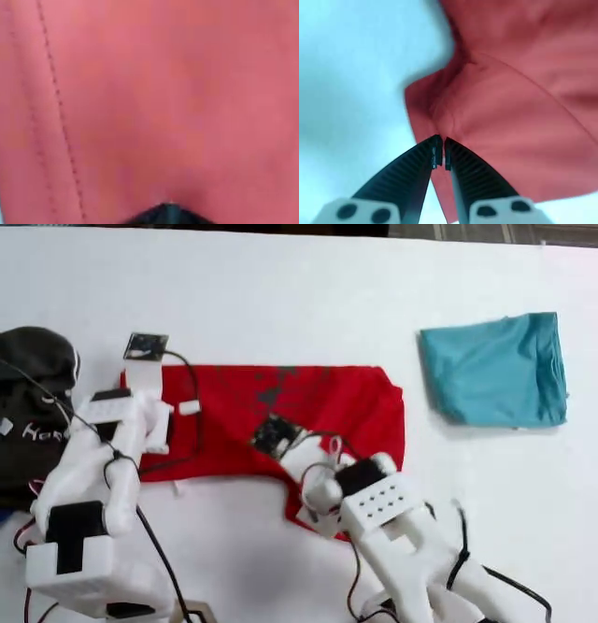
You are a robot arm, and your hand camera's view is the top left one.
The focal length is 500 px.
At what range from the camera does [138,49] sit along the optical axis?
0.115 meters

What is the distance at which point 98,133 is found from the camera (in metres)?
0.119

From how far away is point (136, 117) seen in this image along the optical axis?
118 mm

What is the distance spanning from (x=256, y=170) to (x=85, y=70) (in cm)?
4.7

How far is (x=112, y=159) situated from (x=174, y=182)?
16 millimetres

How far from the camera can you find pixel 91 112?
0.118 meters

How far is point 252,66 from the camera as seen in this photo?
0.375ft

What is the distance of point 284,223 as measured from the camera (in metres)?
0.120

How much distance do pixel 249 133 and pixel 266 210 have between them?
0.066 feet

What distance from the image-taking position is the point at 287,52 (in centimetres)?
11.3

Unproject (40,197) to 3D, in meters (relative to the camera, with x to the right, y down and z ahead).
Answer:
(-0.026, 0.020, 0.122)

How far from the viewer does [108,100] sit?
0.386 feet

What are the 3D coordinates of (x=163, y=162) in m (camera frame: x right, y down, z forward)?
(0.003, 0.012, 0.120)

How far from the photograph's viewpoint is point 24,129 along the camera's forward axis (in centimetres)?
11.9

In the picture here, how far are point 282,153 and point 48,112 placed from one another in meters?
0.056

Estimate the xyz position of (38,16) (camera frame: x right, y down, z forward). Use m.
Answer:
(-0.024, -0.021, 0.115)
